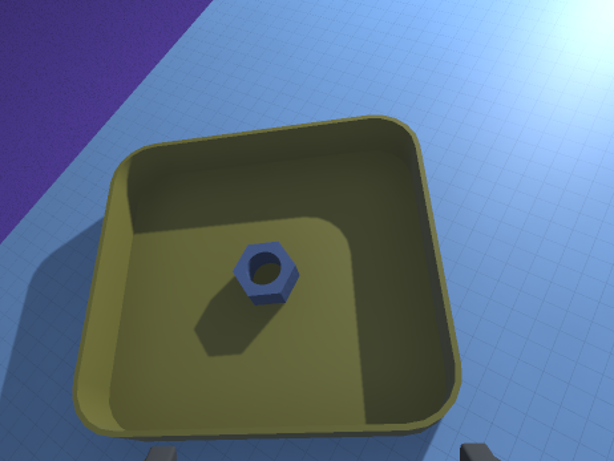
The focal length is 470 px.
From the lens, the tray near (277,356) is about 313 millimeters away.
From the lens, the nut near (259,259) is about 336 millimeters away.
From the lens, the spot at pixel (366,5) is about 460 millimeters away.
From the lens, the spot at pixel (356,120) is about 345 millimeters away.
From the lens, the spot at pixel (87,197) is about 401 millimeters away.
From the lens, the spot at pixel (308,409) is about 296 millimeters away.
